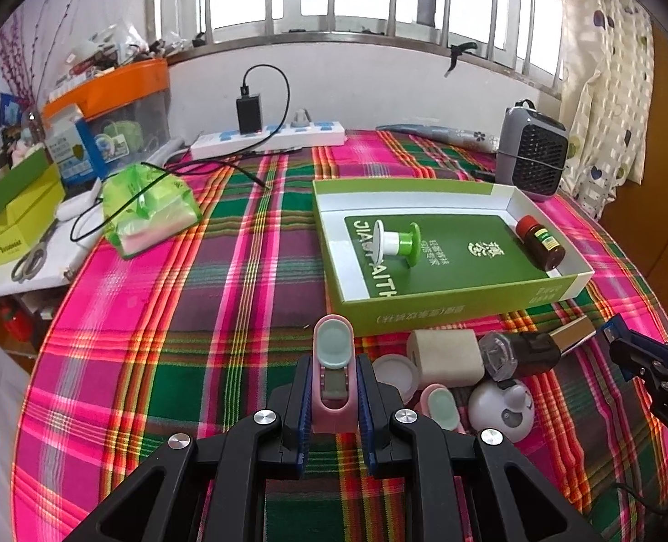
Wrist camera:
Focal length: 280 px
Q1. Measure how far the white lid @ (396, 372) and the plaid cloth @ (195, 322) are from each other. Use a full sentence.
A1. As the crow flies, the white lid @ (396, 372) to the plaid cloth @ (195, 322) is 13.4 cm.

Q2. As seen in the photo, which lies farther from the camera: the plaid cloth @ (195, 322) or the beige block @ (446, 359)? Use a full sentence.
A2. When the plaid cloth @ (195, 322) and the beige block @ (446, 359) are compared by camera distance, the farther is the plaid cloth.

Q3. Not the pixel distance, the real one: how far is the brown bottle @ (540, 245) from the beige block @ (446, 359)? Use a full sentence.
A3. The distance separating the brown bottle @ (540, 245) and the beige block @ (446, 359) is roughly 17.3 cm.

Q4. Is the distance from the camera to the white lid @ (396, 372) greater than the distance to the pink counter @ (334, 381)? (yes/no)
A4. Yes.

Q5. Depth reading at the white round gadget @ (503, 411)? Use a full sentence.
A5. The distance between the camera and the white round gadget @ (503, 411) comes out to 11.3 cm.

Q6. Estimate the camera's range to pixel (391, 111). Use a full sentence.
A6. Relative to the camera, pixel (391, 111) sits at a depth of 60.1 cm.

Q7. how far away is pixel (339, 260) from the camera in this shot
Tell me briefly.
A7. The distance between the lens and pixel (339, 260) is 21.6 cm.

